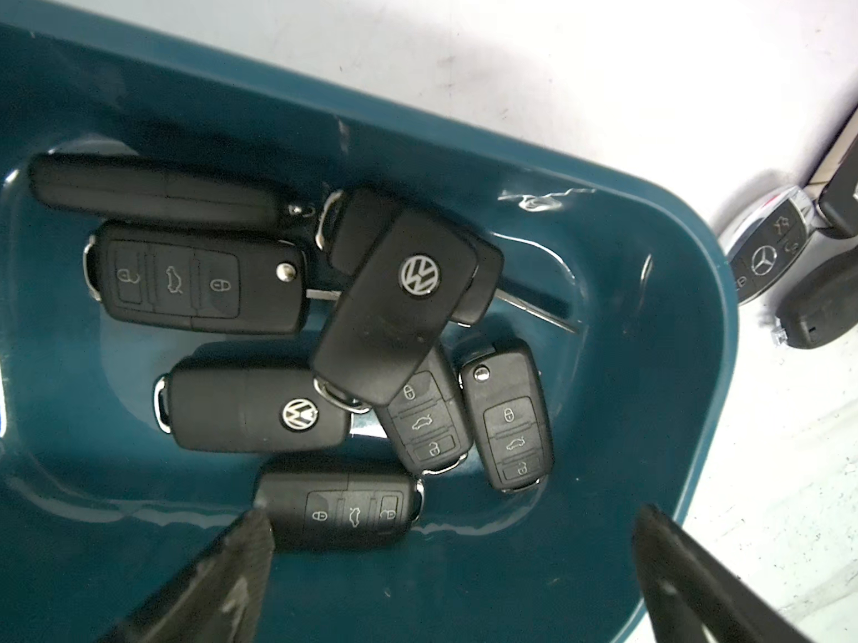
> I need the black three-button flip-key fob @ (228,408) at the car key @ (498,378). Do I move it left or right in the picture?
right
> Determine whether a 8 cm forward translation of the gripper moves the fingertips beyond the point level with the black three-button flip-key fob @ (228,408).
yes
